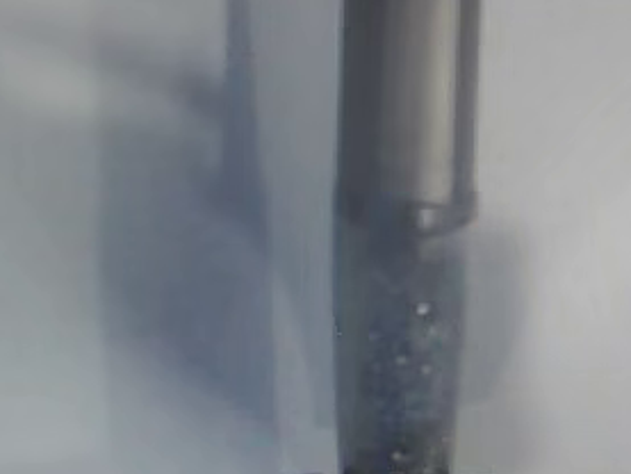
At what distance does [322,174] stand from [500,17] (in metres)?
0.03

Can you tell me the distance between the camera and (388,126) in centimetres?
10.0

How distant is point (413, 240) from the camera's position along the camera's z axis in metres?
0.10

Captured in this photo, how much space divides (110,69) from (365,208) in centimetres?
3.6

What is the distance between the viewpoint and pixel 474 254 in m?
0.13

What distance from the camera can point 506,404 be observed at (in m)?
0.14

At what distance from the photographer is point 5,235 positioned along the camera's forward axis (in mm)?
125

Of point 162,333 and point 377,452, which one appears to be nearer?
point 377,452

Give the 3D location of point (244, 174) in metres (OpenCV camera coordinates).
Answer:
(-0.008, -0.007, 0.125)

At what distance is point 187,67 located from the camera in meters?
0.12

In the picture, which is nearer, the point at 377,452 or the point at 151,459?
the point at 377,452

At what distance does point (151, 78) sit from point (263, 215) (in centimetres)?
1.9

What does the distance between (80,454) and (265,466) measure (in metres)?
0.02

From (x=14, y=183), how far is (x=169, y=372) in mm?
27

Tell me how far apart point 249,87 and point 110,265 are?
2.5 centimetres

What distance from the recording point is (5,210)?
0.12 m

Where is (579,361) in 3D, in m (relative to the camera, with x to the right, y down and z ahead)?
(0.032, 0.015, 0.136)

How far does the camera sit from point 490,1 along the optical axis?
4.87 inches

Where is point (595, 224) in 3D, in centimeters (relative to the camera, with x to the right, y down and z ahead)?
(3.3, -0.1, 13.2)

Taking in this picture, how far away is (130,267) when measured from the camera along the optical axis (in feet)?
0.41
